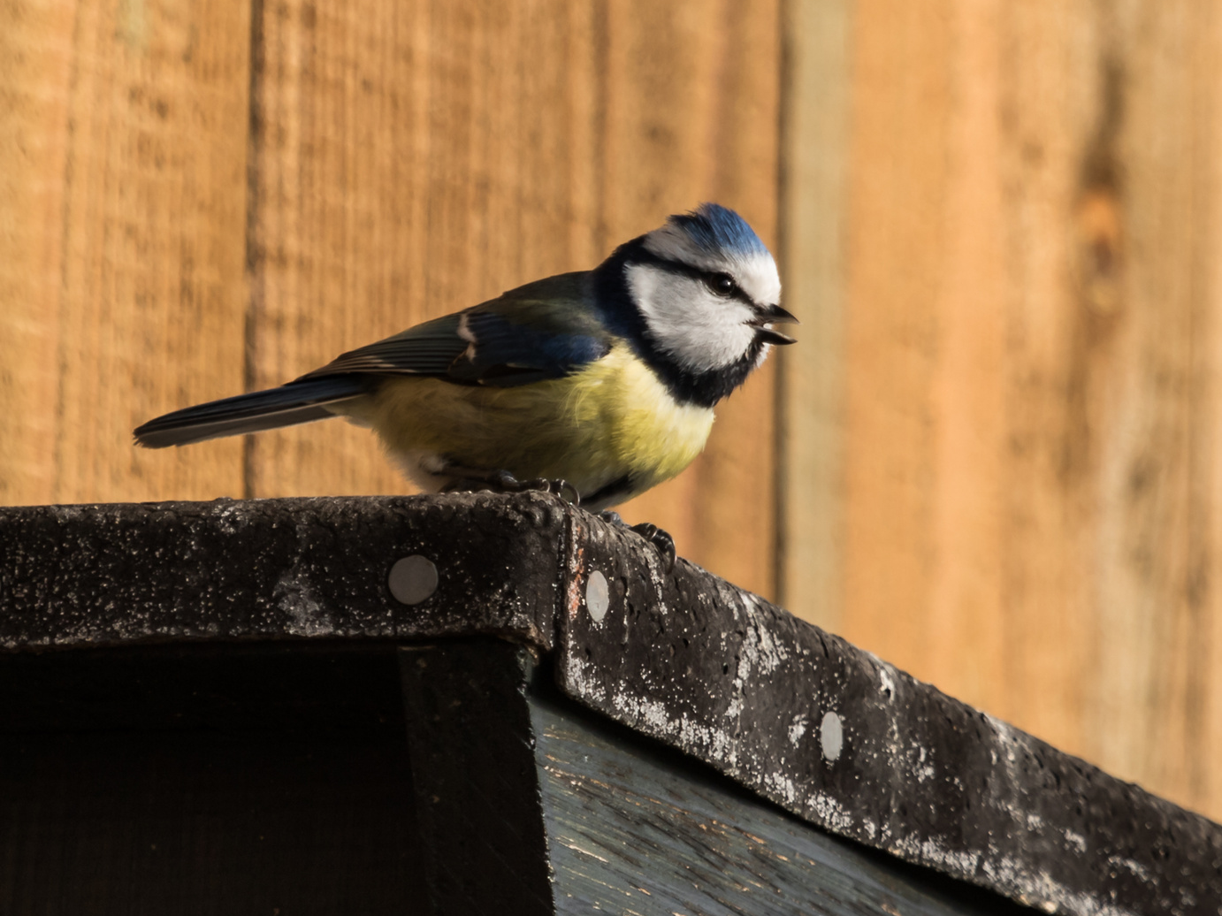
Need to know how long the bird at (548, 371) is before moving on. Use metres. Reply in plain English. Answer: The longest measurement of the bird at (548, 371) is around 0.113 meters.
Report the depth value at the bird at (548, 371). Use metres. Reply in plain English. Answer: From the viewpoint of this photo, the bird at (548, 371) is 0.456 meters away.
